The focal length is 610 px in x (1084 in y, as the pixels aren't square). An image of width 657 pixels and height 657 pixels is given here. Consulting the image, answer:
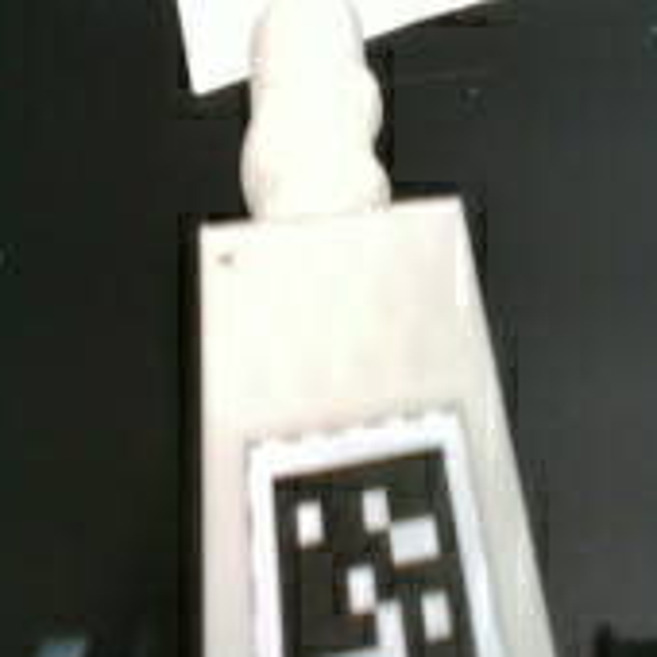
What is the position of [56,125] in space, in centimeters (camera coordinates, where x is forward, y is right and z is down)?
(13.3, -5.8, -2.4)

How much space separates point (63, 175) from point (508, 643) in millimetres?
105

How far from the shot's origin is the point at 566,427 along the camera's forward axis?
111 mm

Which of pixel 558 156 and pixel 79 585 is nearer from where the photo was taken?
pixel 79 585

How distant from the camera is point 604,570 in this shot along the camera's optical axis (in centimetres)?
10.2

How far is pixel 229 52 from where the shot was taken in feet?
0.471

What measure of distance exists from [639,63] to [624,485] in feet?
0.229

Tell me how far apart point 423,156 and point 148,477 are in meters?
0.070

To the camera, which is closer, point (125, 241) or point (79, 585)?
point (79, 585)

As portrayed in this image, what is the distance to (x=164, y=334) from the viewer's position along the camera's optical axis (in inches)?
4.54

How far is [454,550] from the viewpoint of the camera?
0.065m

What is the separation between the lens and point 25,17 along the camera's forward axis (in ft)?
0.475

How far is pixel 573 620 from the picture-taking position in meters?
0.099

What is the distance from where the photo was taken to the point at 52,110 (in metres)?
0.134

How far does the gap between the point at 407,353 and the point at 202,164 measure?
7.1 cm

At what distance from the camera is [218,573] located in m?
0.063

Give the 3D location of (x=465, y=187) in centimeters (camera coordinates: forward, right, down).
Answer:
(13.2, 3.0, -1.7)

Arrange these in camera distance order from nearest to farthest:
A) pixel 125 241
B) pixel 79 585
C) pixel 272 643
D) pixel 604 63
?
1. pixel 272 643
2. pixel 79 585
3. pixel 125 241
4. pixel 604 63

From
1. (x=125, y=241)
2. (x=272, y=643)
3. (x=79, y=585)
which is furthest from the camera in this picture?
(x=125, y=241)

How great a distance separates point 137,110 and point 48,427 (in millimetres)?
47

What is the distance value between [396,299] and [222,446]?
0.024 meters

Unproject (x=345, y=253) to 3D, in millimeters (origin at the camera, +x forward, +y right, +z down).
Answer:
(79, 2, -5)

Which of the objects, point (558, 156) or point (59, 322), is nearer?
point (59, 322)
